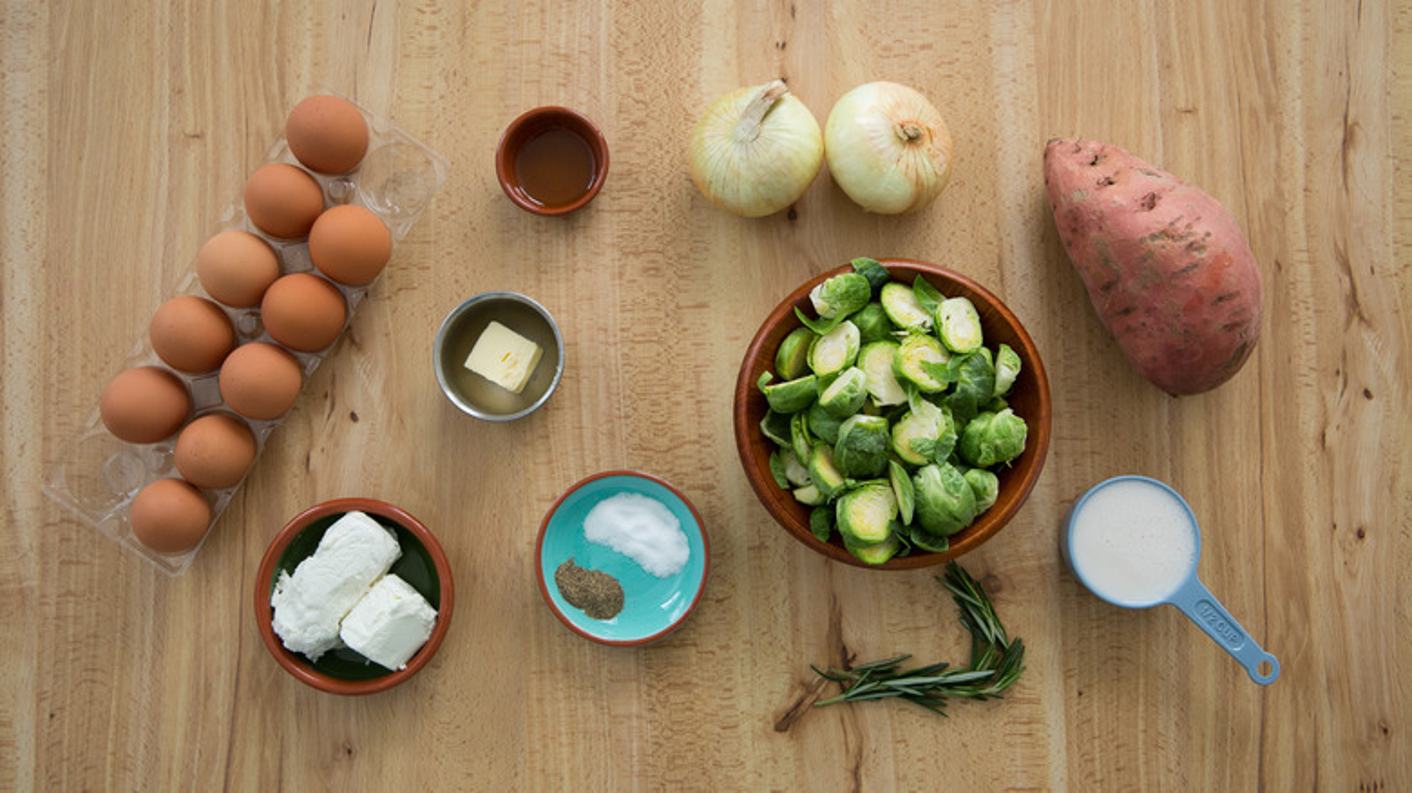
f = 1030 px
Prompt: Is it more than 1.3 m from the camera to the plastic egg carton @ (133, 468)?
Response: No.

